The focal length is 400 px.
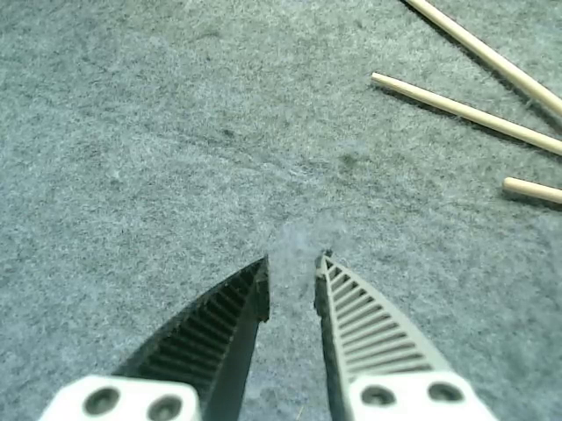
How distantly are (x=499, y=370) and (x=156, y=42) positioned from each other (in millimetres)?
231

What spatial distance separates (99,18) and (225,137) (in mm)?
114

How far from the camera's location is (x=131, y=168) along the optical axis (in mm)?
201

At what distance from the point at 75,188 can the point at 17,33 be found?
0.116 meters

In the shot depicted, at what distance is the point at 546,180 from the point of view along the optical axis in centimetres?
17.8

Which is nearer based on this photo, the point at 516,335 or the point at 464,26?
the point at 516,335

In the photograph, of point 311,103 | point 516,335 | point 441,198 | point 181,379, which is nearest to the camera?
point 181,379

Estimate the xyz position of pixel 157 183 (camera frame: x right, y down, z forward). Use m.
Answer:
(-0.061, -0.013, 0.197)

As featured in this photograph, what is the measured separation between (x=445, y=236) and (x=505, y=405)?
6.9cm

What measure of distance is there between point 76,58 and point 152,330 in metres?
0.160

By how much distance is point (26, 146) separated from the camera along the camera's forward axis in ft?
0.693

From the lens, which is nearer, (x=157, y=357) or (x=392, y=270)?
(x=157, y=357)

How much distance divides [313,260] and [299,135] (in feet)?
0.207

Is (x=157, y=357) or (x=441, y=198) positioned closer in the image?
(x=157, y=357)

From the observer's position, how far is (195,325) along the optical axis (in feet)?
0.322

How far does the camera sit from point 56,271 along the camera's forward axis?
18.7 cm

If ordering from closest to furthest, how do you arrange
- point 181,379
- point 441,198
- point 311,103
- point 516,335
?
point 181,379
point 516,335
point 441,198
point 311,103

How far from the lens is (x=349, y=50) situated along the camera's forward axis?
21.0 cm

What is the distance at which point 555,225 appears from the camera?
171 mm

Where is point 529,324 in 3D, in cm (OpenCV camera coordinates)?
(9.9, 4.6, 15.9)

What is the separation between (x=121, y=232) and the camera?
190 millimetres

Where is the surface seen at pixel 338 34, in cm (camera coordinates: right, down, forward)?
(3.1, -9.4, 21.4)

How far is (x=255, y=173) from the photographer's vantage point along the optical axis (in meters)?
0.193
